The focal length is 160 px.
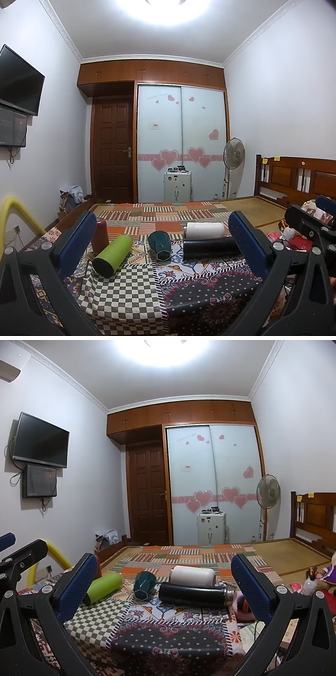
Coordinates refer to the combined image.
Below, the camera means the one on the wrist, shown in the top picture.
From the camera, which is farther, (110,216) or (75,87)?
(75,87)

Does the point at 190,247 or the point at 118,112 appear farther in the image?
the point at 118,112

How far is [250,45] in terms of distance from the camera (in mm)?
1476

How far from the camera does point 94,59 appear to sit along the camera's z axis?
2.024 metres

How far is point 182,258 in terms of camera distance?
1.418 ft

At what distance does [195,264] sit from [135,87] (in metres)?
2.454

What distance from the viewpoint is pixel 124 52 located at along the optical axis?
201.4cm

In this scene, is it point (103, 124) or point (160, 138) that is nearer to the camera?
point (160, 138)

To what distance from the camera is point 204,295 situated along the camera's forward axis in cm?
26.4

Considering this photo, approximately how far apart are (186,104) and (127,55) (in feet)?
4.342

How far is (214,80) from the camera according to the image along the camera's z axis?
2.390m

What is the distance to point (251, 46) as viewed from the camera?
1.476m

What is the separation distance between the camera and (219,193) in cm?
254.5

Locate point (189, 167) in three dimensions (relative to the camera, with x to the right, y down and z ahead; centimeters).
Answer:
(33.2, -1.4, 246.1)

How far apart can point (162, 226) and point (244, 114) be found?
1881mm

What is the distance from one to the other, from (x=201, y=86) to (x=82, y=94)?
2.113 meters

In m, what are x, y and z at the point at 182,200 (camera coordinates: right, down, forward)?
(0.194, 0.422, 2.074)
